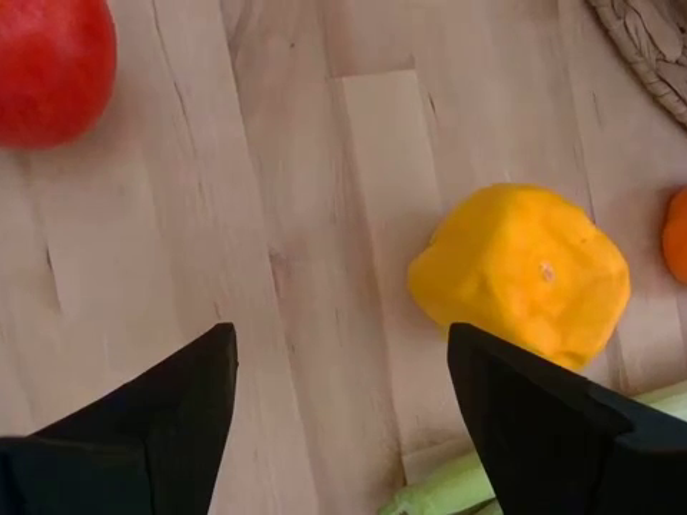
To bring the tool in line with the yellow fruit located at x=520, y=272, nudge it right.
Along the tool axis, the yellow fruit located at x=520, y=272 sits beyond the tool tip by 57 mm.
